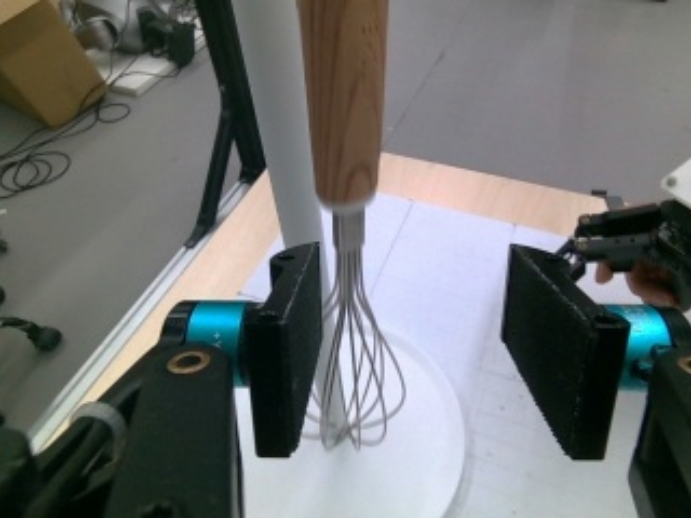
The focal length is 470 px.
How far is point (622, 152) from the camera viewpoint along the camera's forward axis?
5.302 feet

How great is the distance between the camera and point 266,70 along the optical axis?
155mm

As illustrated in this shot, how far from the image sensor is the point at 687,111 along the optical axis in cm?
174.7

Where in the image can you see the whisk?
(348, 268)

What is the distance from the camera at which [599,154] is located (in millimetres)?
1618

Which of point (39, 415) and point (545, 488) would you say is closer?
point (545, 488)

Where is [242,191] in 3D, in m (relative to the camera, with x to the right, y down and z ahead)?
(-0.336, -0.225, 1.568)

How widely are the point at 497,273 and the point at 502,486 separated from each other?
0.22 meters

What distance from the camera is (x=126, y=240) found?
1454 millimetres

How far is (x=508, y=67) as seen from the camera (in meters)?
2.01

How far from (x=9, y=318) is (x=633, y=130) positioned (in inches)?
80.75

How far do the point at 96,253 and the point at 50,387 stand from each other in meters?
0.42

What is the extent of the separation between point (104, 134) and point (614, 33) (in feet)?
7.60

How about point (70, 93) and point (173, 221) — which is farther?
point (70, 93)

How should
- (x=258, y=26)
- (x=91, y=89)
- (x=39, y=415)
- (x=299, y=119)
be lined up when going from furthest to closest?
(x=91, y=89) > (x=39, y=415) > (x=299, y=119) > (x=258, y=26)

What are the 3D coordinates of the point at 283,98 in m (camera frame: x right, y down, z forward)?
(-0.021, -0.055, 0.162)

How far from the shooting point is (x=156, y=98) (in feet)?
6.45

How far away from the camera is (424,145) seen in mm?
1700
